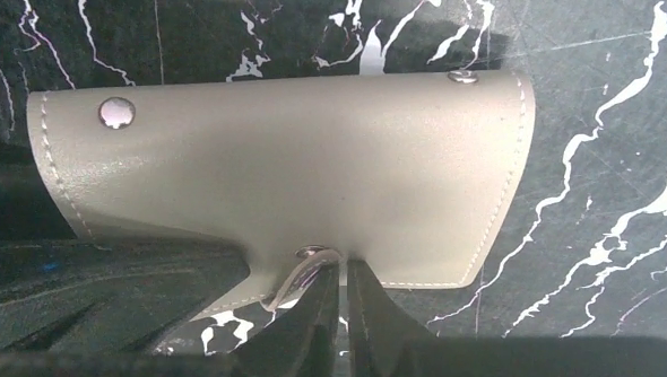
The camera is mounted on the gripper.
[INFO] the spot at (601, 130) z-depth (mm): 133
[INFO] the card holder at (297, 172) distance from viewpoint (mm): 112
[INFO] the spot at (16, 327) vs the spot at (583, 44) closest: spot at (16, 327)
[INFO] the spot at (76, 198) distance from viewpoint (mm): 98
